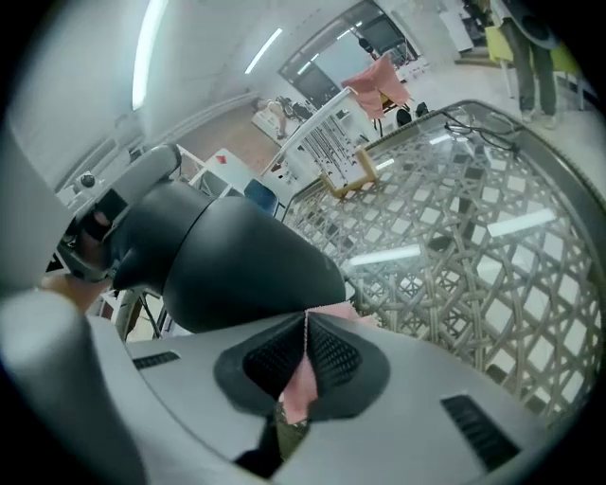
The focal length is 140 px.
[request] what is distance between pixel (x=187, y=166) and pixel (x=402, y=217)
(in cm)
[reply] 287.0
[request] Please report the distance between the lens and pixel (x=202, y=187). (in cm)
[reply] 191.2
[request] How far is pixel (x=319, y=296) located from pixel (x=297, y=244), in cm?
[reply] 5.0
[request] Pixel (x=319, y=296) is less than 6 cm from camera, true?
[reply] No
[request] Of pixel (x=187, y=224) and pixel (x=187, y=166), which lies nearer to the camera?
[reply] pixel (x=187, y=224)
